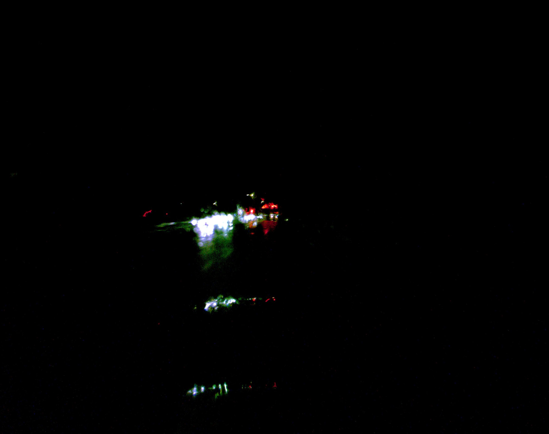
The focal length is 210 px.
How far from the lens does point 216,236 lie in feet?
51.5

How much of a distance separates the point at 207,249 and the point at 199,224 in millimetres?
29580

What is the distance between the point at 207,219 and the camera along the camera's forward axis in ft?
123

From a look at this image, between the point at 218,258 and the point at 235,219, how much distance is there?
49.2 meters

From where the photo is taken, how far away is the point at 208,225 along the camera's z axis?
37413 mm

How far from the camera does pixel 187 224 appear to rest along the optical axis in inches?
1453

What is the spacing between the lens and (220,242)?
12.0 meters

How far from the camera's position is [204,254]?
8198mm

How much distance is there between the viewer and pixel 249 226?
185 feet

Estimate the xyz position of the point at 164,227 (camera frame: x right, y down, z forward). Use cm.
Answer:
(-1609, 162, 2899)

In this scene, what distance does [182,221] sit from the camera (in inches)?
1698

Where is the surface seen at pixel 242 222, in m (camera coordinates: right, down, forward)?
(-9.88, 1.75, 56.04)

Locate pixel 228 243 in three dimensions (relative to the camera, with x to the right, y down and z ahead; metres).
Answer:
(-2.78, 1.54, 11.44)

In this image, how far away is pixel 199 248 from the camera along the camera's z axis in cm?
999
